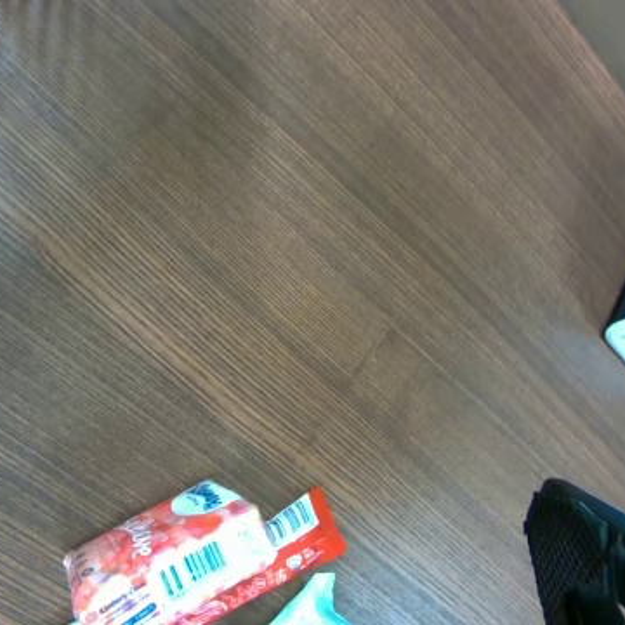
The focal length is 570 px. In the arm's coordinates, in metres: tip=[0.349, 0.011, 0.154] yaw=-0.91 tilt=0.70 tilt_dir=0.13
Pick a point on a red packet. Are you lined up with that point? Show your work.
Red packet: at (308, 539)
Where the gripper would land, going straight down: (101, 435)
Gap right in the picture: about 0.098 m
Gap up in the picture: about -0.051 m
Picture right, in the arm's axes = (cos(yaw), sin(yaw)) = (cos(-0.91), sin(-0.91)) = (0.614, -0.790)
Picture up, in the arm's axes = (-sin(yaw), cos(yaw)) = (0.790, 0.614)
Move = gap right * picture right + gap up * picture up = 0.098 * (0.614, -0.790) + (-0.051) * (0.790, 0.614) = (0.020, -0.109) m
Goal = tip + move = (0.349, 0.011) + (0.020, -0.109) = (0.369, -0.098) m
Length of the move = sqrt(0.020^2 + (-0.109)^2) = 0.111 m
Lined up (within 0.02 m)? 0.111 >= 0.02, so no
